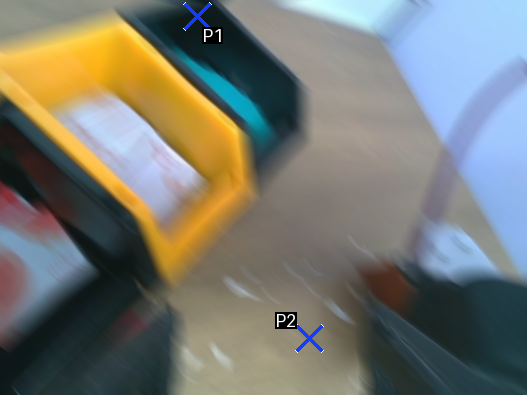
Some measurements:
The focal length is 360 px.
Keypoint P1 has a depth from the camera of 0.376m.
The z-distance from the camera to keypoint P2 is 0.327m.
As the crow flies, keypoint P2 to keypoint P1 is 0.346m.
